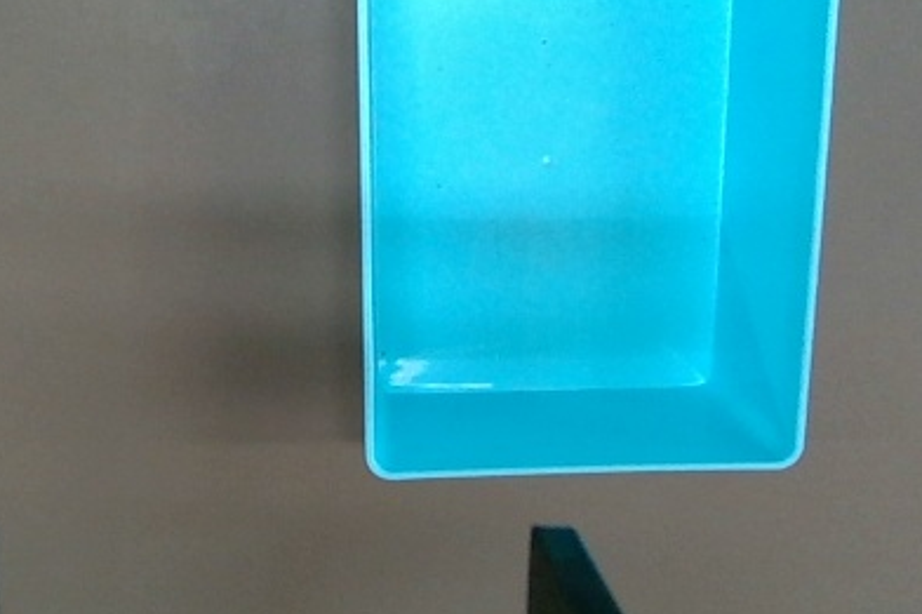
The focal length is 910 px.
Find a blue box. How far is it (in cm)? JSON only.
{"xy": [598, 43], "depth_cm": 55.1}
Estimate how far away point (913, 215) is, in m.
0.570
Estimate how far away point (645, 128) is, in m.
0.559
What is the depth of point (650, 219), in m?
0.568
